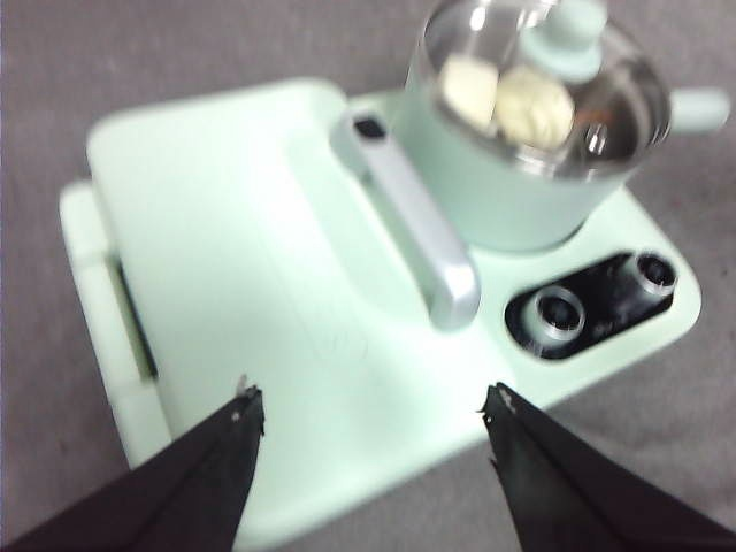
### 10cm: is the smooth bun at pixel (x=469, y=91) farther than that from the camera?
yes

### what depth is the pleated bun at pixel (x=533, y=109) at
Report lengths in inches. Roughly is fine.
approx. 13in

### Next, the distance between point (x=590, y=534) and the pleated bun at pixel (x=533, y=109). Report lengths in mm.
approx. 303mm

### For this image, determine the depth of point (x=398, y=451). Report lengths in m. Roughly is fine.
approx. 0.25m

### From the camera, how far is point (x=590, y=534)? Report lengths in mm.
approx. 74mm

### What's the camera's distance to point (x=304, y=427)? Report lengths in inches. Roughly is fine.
approx. 10in

